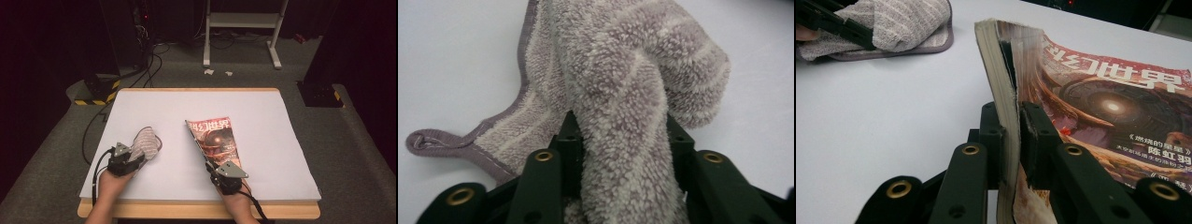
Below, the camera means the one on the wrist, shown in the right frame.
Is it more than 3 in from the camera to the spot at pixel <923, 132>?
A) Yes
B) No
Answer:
A)
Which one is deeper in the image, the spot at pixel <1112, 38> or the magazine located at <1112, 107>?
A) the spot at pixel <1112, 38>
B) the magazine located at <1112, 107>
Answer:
A)
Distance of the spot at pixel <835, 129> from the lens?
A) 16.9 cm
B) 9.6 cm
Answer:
A)
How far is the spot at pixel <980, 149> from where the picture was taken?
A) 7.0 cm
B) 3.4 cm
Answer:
A)
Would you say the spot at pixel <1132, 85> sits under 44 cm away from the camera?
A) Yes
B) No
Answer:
A)
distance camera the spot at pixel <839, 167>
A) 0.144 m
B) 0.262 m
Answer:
A)
